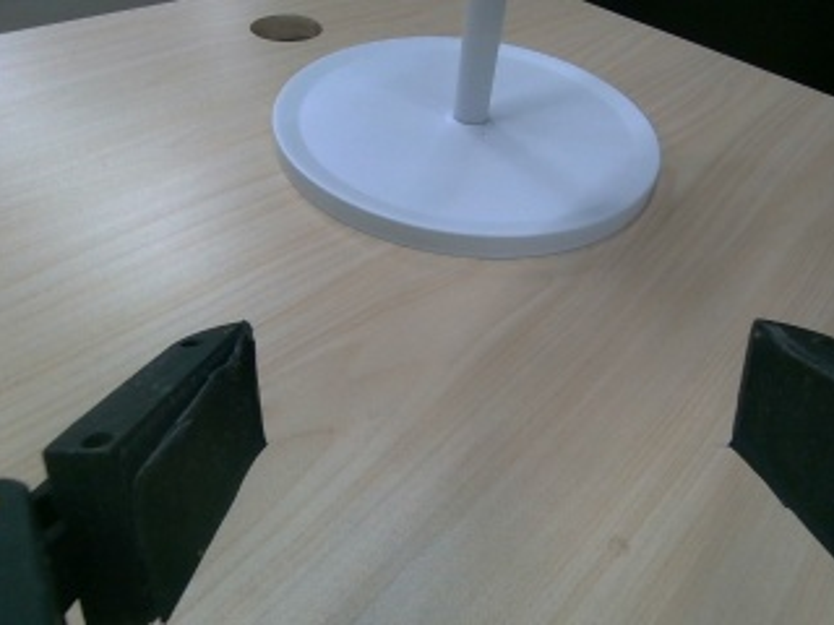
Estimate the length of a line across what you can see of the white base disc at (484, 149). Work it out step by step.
True span ≈ 19.4 cm
Endpoints: (274, 126), (658, 169)
Apparent span = sqrt((658 - 274)^2 + (169 - 126)^2) = 386 px
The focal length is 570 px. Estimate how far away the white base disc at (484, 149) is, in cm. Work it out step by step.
Depth = focal length * true span / apparent span = 570 * 19.4 / 386 = 28.6 cm
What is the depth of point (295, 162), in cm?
25.9
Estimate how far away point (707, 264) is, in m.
0.26
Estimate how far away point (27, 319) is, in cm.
19.7
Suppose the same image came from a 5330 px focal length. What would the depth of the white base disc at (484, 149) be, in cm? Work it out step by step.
Depth = focal length * true span / apparent span = 5330 * 19.4 / 386 = 267.9 cm
